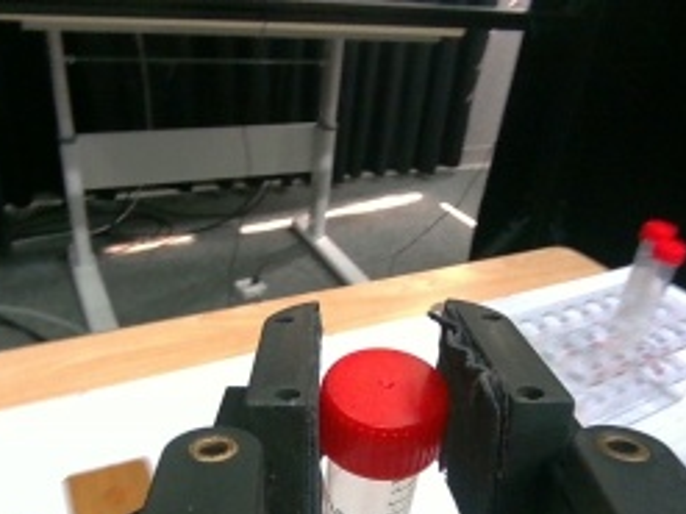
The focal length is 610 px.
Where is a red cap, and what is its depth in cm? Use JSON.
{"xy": [384, 393], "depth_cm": 9.5}
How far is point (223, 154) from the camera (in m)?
1.792
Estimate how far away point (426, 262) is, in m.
2.034
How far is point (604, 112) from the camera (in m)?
1.380
